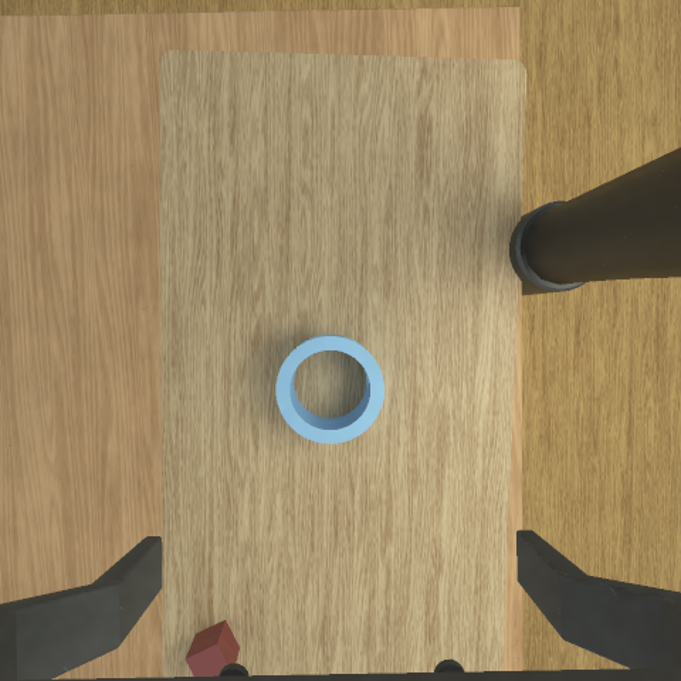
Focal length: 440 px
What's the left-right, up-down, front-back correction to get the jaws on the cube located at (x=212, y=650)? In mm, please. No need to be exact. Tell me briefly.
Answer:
125 millimetres left, 242 millimetres down and 315 millimetres forward, gripper frame.
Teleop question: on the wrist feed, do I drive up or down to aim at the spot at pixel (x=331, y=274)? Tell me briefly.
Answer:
Looks like up.
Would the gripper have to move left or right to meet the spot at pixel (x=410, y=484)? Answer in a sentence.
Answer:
I'm going with right.
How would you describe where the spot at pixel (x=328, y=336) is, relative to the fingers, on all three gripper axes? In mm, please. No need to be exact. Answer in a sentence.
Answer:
That's 8 millimetres left, 70 millimetres up and 283 millimetres forward.
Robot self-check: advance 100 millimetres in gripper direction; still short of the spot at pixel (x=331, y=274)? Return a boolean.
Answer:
true
